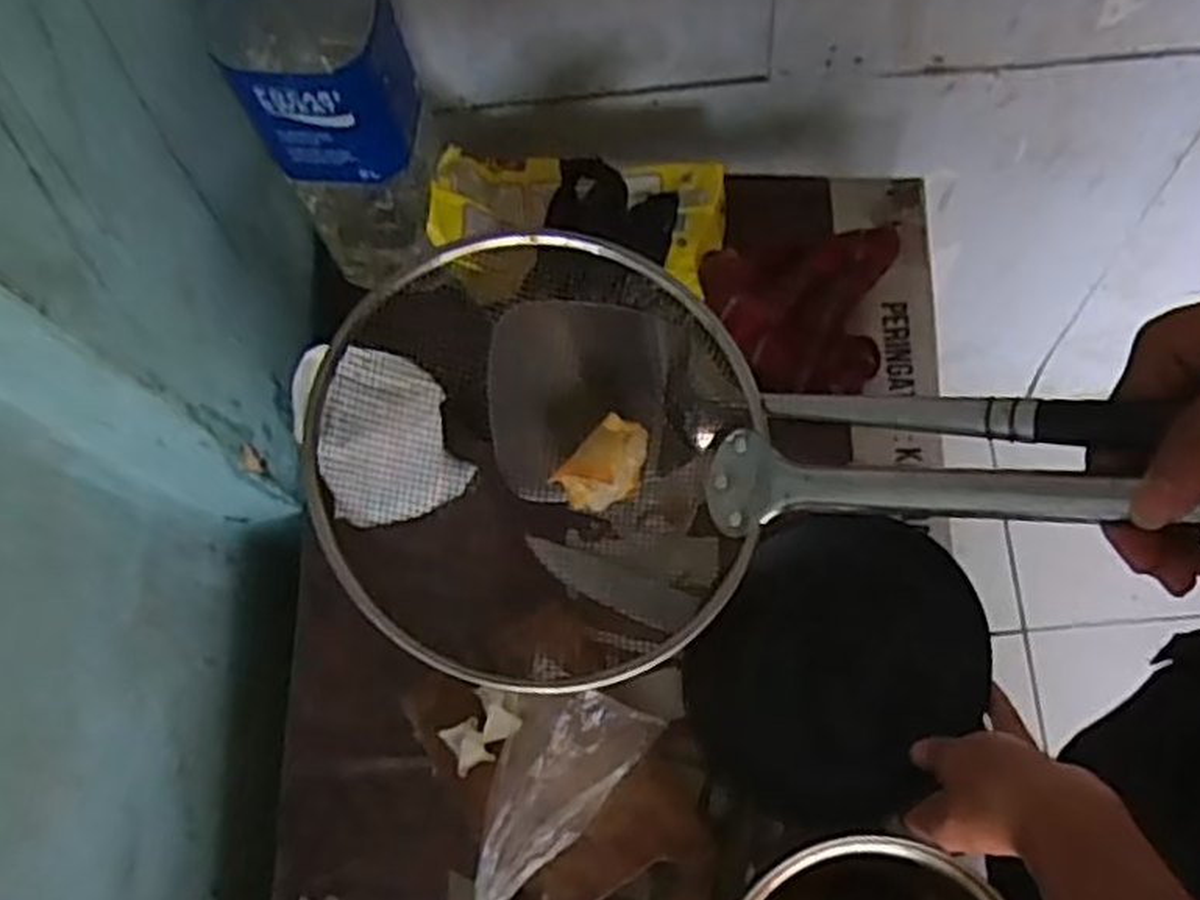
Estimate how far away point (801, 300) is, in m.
0.713
